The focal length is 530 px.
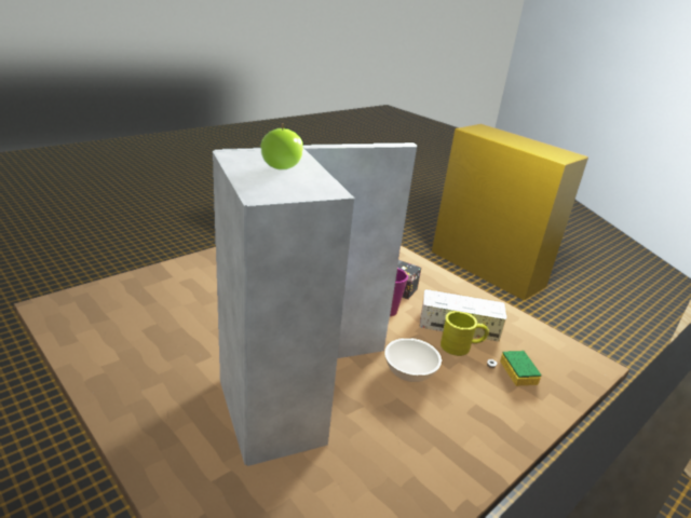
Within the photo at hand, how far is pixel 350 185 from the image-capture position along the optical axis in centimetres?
100.7

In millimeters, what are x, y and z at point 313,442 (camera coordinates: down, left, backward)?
(341, 59, -979)

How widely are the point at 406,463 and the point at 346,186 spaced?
1.738 ft

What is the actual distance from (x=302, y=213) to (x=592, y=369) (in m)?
0.906

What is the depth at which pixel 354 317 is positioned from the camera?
3.850ft

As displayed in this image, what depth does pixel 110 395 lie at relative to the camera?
3.471 feet

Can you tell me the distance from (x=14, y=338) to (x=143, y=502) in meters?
1.965

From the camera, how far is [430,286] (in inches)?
60.66

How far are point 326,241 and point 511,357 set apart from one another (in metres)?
0.669

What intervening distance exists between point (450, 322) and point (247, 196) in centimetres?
74.0

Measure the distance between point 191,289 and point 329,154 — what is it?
65.2 cm

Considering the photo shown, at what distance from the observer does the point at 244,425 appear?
89.6 centimetres

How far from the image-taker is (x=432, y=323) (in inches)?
52.88

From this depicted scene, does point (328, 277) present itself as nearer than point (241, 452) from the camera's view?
Yes

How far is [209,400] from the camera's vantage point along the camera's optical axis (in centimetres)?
106.9

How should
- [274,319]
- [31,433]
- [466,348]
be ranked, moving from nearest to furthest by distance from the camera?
[274,319] → [466,348] → [31,433]

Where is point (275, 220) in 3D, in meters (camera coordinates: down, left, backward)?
(-0.053, 0.095, -0.724)

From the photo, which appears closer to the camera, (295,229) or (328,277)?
(295,229)

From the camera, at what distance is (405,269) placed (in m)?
1.465

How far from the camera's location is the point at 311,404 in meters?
0.927

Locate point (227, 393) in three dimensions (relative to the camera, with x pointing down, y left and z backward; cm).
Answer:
(26.5, 23.3, -104.2)

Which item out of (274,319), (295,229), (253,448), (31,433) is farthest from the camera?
(31,433)
